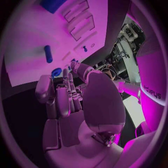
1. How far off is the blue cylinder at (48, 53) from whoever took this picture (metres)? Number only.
0.089
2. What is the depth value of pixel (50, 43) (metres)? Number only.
0.095
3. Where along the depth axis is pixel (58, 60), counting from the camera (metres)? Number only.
0.179
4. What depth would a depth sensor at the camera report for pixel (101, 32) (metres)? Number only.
0.145
